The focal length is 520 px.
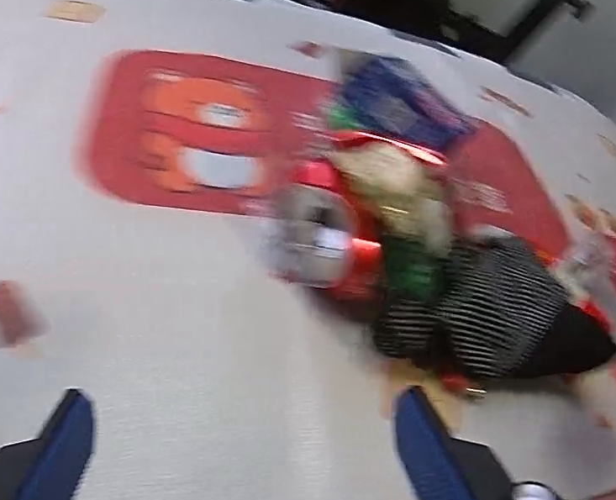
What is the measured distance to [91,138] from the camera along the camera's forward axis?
0.291 meters

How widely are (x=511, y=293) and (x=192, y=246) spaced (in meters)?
0.169

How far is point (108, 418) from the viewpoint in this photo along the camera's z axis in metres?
0.190

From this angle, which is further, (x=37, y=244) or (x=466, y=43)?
(x=466, y=43)

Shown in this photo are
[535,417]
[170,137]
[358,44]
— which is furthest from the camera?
[358,44]

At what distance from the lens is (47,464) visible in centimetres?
7.8

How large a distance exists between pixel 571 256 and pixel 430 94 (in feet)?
0.518

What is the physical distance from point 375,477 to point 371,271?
96 mm

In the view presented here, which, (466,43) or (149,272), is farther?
(466,43)

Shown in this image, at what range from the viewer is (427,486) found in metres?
0.095

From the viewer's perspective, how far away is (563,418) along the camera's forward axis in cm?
27.0

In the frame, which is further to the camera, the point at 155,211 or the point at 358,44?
the point at 358,44

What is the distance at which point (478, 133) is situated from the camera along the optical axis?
18.23 inches

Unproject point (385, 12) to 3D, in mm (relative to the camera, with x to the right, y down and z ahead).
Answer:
(191, -547, 1104)

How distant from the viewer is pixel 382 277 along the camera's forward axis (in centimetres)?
25.0

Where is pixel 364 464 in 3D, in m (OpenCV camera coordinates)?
(0.027, 0.094, 0.216)

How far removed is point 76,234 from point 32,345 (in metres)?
0.067

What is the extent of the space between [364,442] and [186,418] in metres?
0.081

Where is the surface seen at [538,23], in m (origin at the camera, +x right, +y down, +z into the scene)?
(0.509, -0.482, 0.961)

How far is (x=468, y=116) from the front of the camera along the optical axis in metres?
0.483

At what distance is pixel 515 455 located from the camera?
0.244 m

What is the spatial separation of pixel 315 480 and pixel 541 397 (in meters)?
0.153

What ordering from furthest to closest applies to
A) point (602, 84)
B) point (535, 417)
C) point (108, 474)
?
point (602, 84), point (535, 417), point (108, 474)
